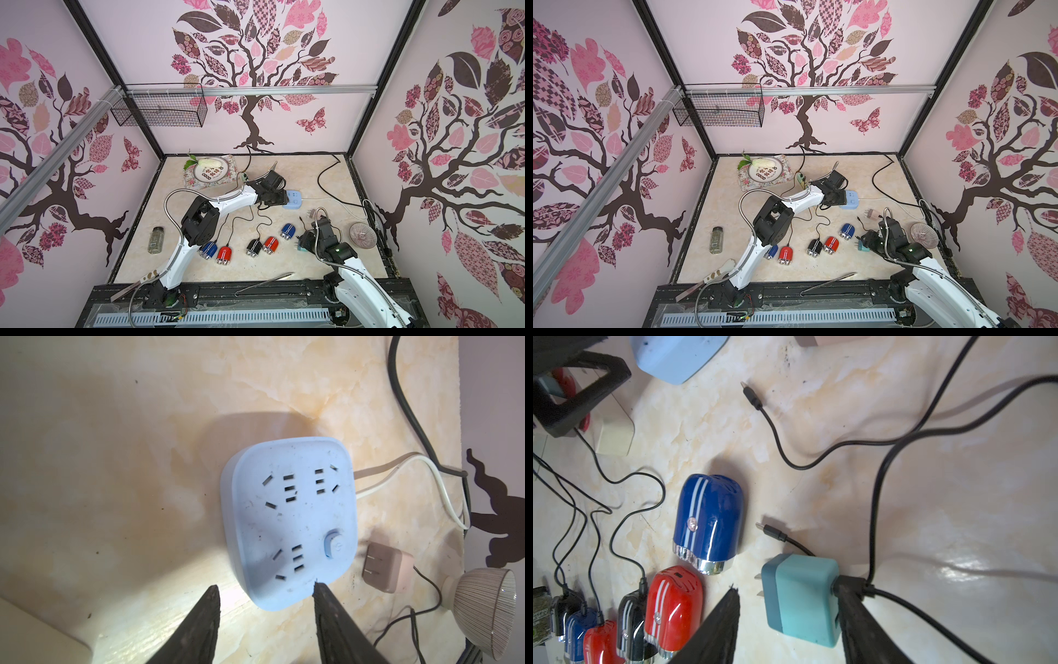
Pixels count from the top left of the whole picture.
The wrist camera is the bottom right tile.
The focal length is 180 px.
With respect to the gripper tips, the lateral displacement of the teal charger @ (802, 597) is 7mm right.
Ignoring sideways offset, the teal charger @ (802, 597) is ahead of the fingertips along the gripper's axis by 7mm.
